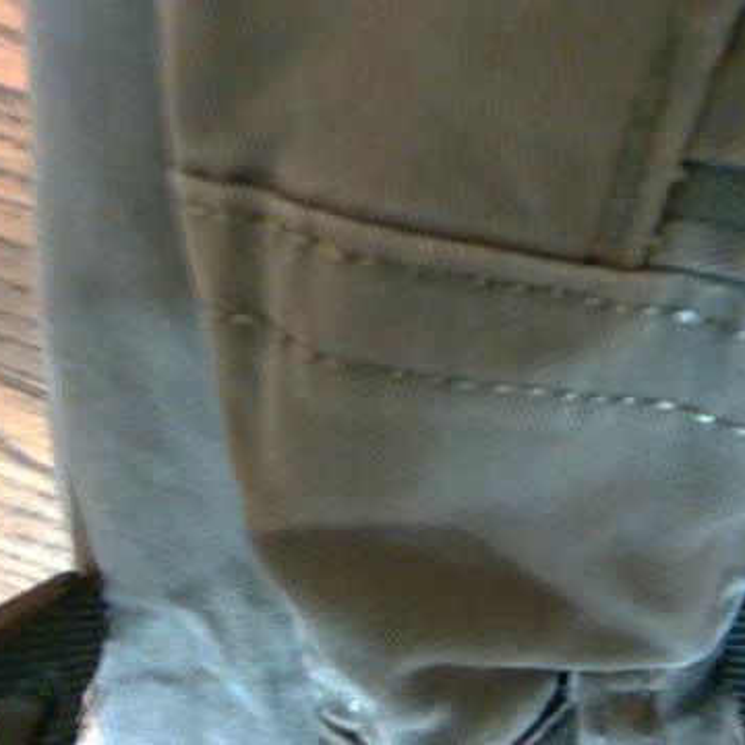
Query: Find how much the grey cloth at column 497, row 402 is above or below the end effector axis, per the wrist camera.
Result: Up by 3.4 centimetres
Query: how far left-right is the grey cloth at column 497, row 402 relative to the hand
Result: Right by 1.0 centimetres
